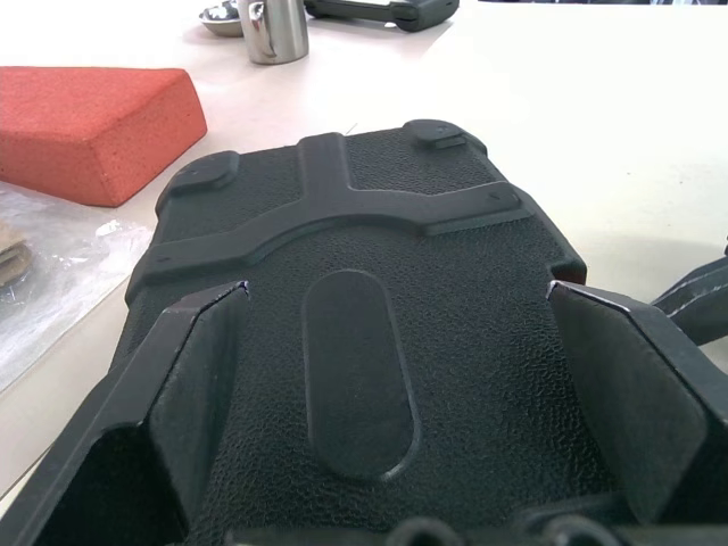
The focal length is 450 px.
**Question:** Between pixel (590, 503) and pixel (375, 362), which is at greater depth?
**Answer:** pixel (375, 362)

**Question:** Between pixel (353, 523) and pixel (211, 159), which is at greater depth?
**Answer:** pixel (211, 159)

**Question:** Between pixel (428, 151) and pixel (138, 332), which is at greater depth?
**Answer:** pixel (428, 151)

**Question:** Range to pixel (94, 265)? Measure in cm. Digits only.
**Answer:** 23.7

